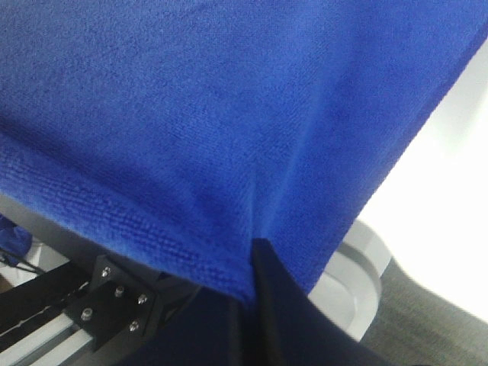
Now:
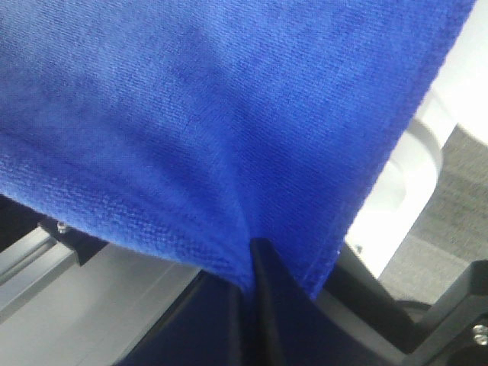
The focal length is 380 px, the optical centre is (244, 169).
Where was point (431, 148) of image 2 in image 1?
[372, 276]
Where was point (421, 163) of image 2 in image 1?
[365, 289]
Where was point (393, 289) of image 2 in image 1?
out of view
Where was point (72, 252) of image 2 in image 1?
[91, 338]
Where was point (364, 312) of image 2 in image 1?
out of view
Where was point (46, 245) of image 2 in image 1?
[68, 331]
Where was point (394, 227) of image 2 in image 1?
hidden
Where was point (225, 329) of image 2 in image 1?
on the gripper
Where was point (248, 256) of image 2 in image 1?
on the gripper
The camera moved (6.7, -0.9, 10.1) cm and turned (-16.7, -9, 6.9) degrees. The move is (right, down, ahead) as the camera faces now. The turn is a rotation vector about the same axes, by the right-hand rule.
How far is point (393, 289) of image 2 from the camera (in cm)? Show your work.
Match in image 1: out of view, so can't triangulate
Depth: about 127.6 cm
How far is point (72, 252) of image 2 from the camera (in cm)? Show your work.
Match in image 1: (91, 338)
Lens distortion: small
Without the rotation = (91, 338) rotated by (16.7, 9, -6.9) degrees = (179, 225)
Parallax in x = 179 - 72 = 107 px
Pixels from centre = 179 - 244 = -65 px
Depth = (focal length * move right - pixels from centre * move ahead) / parallax = (380 * 6.7 - (-65) * 10.1) / 107 = (2546 - (-656.5)) / 107 = 3202.5 / 107 = 29.9 cm
